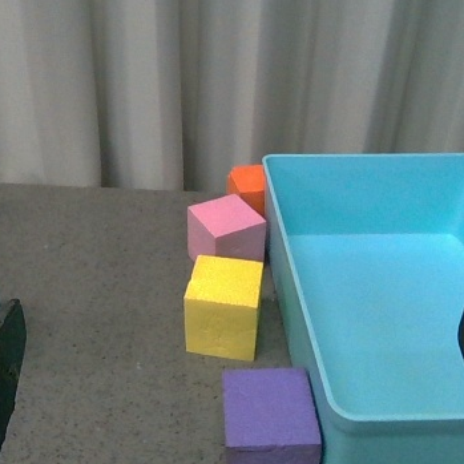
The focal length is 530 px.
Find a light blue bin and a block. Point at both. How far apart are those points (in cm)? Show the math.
Light blue bin: pixel (383, 241), depth ≈ 60.2 cm
Block: pixel (269, 404), depth ≈ 34.3 cm
Difference across the image ≈ 18.9 cm
Depth difference = 60.2 − 34.3 = 25.9 cm
Distance = √(difference across the image² + depth difference²) = √(18.9² + 25.9²) = 32.1 cm
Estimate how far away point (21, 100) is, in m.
0.655
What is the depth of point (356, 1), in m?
0.597
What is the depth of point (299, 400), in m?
0.346
